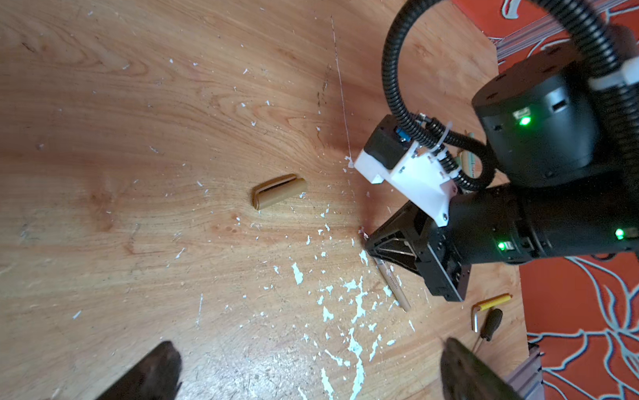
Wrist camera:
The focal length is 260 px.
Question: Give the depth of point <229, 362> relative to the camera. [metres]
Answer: About 0.212 m

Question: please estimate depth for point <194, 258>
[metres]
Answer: About 0.203 m

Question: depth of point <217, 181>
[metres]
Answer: About 0.222 m

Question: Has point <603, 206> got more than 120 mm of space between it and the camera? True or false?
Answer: True

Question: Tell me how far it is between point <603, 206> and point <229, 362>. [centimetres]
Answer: About 27.6 cm

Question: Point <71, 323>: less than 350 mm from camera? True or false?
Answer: True

